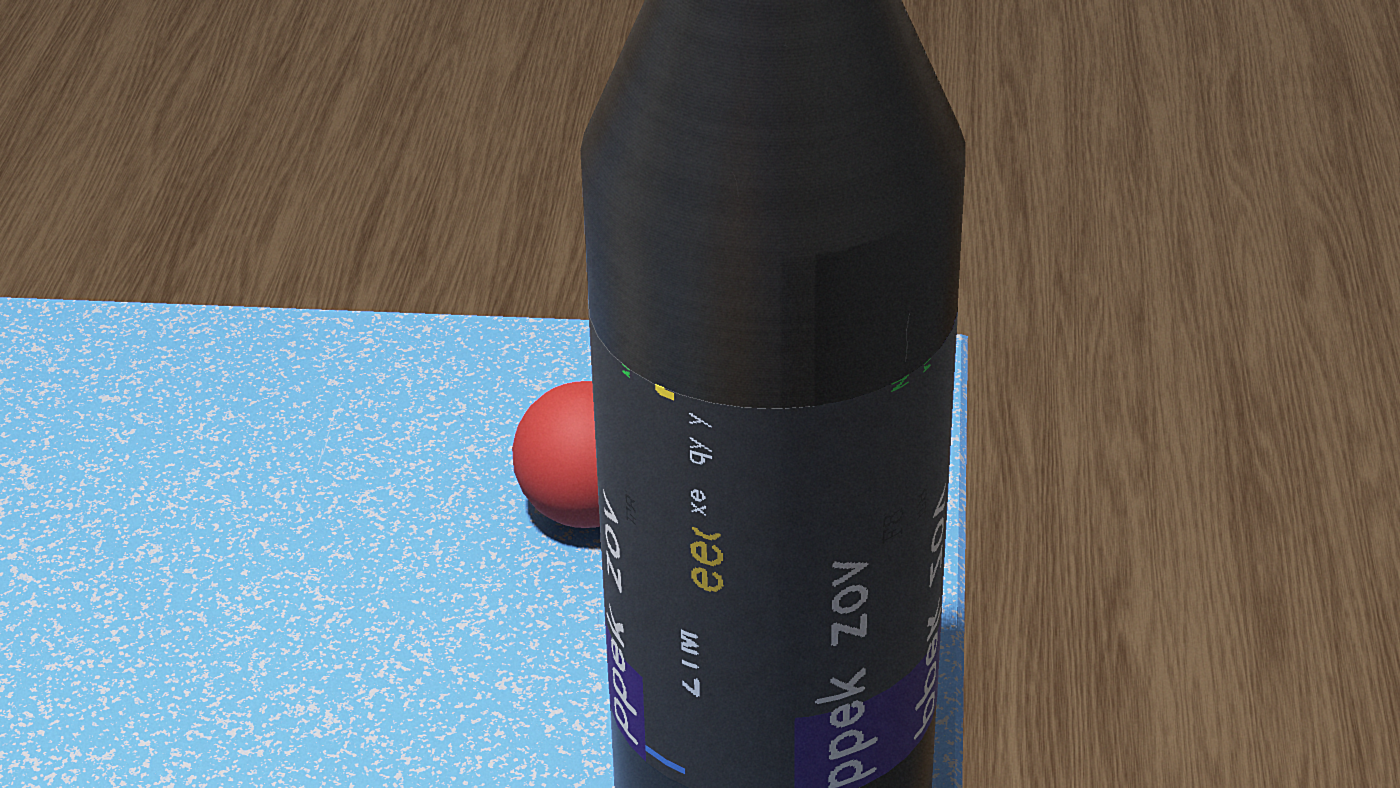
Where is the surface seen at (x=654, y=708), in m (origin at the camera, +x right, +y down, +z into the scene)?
(-0.010, 0.069, 0.562)

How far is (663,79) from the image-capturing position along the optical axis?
1.566ft

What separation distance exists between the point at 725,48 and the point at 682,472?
0.09m

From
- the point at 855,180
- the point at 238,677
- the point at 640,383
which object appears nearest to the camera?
the point at 855,180

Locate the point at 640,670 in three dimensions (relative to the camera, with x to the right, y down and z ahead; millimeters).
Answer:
(-13, 60, 559)

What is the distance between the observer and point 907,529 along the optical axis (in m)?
0.53

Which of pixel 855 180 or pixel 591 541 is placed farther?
pixel 591 541

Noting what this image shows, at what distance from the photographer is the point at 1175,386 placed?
1.96 meters

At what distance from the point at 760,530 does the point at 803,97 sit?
95mm

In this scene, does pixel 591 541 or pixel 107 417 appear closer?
pixel 591 541

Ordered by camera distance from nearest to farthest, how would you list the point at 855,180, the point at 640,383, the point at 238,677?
the point at 855,180 → the point at 640,383 → the point at 238,677

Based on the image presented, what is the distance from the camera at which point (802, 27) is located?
0.47 m

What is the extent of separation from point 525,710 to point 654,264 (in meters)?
0.19

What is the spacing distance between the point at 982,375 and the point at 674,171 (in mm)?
1513

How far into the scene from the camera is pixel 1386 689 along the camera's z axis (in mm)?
1694

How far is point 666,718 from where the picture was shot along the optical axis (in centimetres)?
56.1

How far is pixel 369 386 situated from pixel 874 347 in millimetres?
291

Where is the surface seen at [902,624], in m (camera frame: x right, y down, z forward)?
(0.043, 0.049, 0.548)

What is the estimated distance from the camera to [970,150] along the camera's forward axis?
223.2 cm

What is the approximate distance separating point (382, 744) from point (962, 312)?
56.69 inches

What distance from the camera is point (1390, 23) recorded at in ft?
7.86

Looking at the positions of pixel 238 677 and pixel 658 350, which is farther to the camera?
pixel 238 677

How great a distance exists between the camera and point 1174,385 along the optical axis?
1960 millimetres
